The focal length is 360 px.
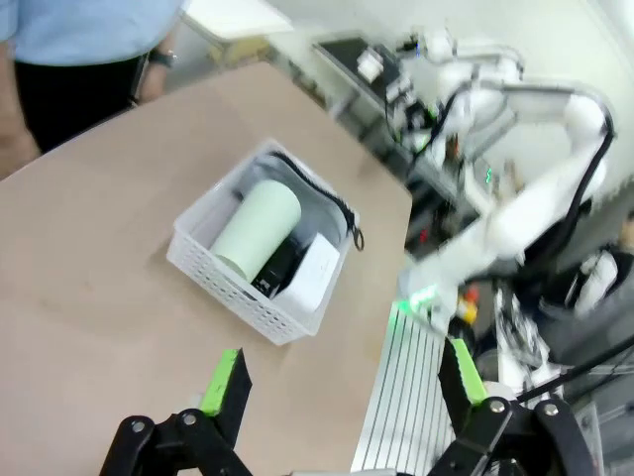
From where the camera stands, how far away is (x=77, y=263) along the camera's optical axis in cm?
34.9

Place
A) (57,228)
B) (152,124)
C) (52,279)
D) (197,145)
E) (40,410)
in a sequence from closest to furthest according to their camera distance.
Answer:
(40,410)
(52,279)
(57,228)
(152,124)
(197,145)

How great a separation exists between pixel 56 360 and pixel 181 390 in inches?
5.89

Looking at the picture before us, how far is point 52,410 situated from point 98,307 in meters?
0.15

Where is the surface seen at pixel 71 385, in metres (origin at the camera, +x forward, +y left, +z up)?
(0.237, 0.208, -0.120)

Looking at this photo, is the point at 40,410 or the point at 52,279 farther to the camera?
the point at 52,279

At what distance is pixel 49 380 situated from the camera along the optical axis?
0.718 feet

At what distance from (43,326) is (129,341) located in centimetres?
10.7

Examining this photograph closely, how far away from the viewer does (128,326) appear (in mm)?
356

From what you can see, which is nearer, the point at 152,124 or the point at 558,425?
the point at 558,425

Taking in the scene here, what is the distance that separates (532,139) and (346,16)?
158.1 centimetres

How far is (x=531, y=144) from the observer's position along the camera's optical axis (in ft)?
7.12

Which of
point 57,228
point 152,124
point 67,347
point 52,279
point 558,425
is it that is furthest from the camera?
point 152,124

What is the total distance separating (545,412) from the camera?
8.5 cm

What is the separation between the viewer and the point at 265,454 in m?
0.38

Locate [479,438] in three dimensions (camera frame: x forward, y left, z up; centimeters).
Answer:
(8.1, -4.4, -5.3)

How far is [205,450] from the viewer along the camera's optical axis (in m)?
0.08

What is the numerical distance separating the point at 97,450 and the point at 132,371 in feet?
0.36

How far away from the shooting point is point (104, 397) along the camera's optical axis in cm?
26.0

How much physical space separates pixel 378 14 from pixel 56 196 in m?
2.43

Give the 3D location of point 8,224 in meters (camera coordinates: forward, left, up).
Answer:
(0.276, 0.325, 0.020)

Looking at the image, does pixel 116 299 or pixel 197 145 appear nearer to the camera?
pixel 116 299

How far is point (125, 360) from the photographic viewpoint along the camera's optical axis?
0.32 m
